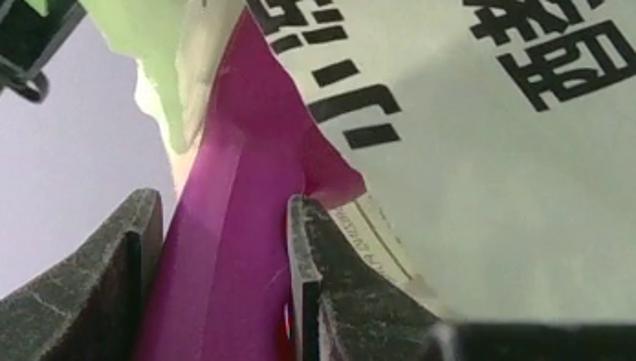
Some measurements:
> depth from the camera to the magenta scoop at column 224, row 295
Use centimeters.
approx. 11.6 cm
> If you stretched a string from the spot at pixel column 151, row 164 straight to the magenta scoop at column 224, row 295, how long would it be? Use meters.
approx. 0.762 m
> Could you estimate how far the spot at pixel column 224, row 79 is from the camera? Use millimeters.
approx. 162 mm
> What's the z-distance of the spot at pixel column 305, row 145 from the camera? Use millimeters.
approx. 153 mm
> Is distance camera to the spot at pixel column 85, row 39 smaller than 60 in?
yes
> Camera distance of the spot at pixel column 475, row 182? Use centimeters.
approx. 14.4 cm
